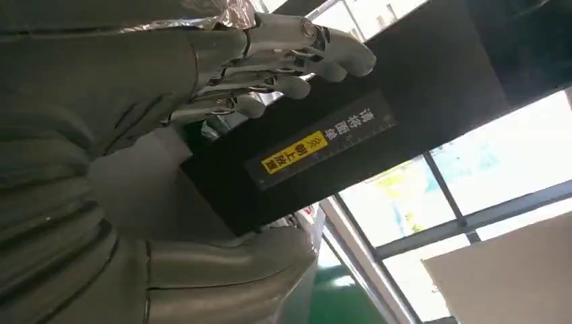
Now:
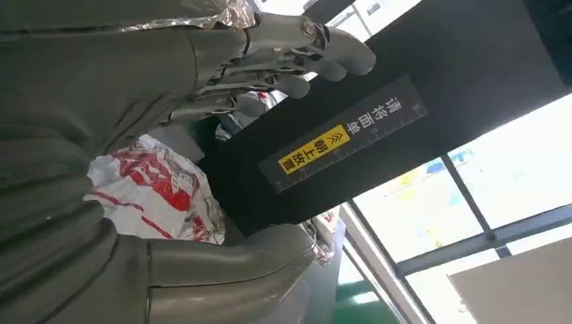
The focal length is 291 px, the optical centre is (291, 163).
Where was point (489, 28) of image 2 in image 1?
[449, 52]
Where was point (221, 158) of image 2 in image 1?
[208, 157]
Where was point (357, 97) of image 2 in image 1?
[334, 107]
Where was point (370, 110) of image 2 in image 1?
[346, 119]
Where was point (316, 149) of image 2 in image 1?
[297, 152]
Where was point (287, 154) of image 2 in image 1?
[270, 156]
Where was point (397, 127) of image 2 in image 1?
[370, 134]
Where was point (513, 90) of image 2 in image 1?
[469, 106]
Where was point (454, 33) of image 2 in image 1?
[420, 55]
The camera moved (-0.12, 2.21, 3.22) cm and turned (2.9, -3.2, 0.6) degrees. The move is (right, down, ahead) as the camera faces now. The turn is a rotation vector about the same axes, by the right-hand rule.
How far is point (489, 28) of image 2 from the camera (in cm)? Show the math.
Match in image 1: (449, 52)
Lens distortion: small
Without the rotation = (449, 52) rotated by (-2.9, 3.2, -0.6) degrees = (466, 64)
Parallax in y = 64 - 28 = 36 px
Pixels from centre = 64 - 163 = -99 px
Depth = (focal length * move down - pixels from centre * move ahead) / parallax = (291 * 2.21 - (-99) * 3.22) / 36 = (643.11 - (-318.78)) / 36 = 961.89 / 36 = 26.7 cm
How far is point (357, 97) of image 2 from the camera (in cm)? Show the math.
Match in image 1: (334, 107)
Lens distortion: small
Without the rotation = (334, 107) rotated by (-2.9, 3.2, -0.6) degrees = (350, 121)
Parallax in y = 121 - 97 = 24 px
Pixels from centre = 121 - 163 = -42 px
Depth = (focal length * move down - pixels from centre * move ahead) / parallax = (291 * 2.21 - (-42) * 3.22) / 24 = (643.11 - (-135.24)) / 24 = 778.35 / 24 = 32.4 cm
